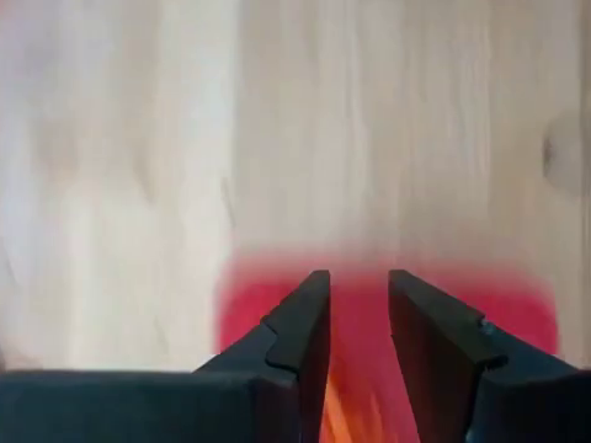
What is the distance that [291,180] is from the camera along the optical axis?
22.1 centimetres

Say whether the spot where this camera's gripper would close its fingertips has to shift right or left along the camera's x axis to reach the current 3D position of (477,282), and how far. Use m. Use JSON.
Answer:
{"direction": "right", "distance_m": 0.078}

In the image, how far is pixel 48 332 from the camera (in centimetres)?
23.9

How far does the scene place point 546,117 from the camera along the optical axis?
20.1cm

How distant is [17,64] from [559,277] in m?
0.333

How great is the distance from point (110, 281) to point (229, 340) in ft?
0.254

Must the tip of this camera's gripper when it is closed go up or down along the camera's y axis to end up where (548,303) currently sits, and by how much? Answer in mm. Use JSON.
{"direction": "down", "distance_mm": 22}

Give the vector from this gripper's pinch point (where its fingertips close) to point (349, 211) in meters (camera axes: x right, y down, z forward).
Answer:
(0.012, -0.026, 0.107)

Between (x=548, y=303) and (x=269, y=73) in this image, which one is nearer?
(x=548, y=303)

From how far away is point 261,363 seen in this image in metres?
0.061

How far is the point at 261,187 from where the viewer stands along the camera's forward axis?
8.81 inches

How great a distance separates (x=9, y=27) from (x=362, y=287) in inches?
10.39

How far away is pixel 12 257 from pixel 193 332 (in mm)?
119

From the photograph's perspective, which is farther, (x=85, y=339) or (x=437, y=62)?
(x=85, y=339)

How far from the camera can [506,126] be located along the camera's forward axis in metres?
0.204

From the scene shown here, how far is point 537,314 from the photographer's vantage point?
196 millimetres

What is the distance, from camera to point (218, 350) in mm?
223

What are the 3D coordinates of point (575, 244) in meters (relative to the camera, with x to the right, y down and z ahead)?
(0.145, 0.012, 0.195)

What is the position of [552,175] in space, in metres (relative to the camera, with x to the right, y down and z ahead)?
(0.134, -0.024, 0.199)

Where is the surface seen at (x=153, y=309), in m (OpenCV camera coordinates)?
(-0.080, 0.050, 0.230)

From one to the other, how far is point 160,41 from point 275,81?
7.4 cm

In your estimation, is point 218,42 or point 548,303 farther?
point 218,42

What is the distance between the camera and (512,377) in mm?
53

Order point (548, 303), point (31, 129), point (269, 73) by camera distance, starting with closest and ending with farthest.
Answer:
point (548, 303)
point (269, 73)
point (31, 129)

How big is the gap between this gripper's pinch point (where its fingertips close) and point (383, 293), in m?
0.107

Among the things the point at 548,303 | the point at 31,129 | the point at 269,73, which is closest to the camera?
the point at 548,303

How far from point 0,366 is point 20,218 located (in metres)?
0.087
